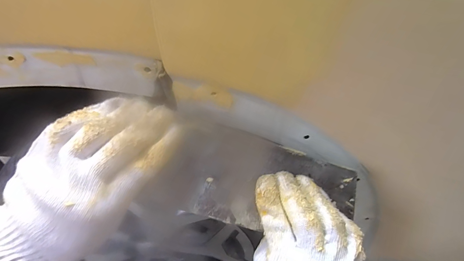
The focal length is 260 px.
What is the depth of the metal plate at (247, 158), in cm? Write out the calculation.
Endpoints: (178, 169), (352, 218)
Real span ≈ 18.2 cm
Span in the image = sqrt((352 - 178)^2 + (218 - 169)^2) = 181 px
Distance = focal length * real span / span in the image = 260 * 18.2 / 181 = 26.1 cm
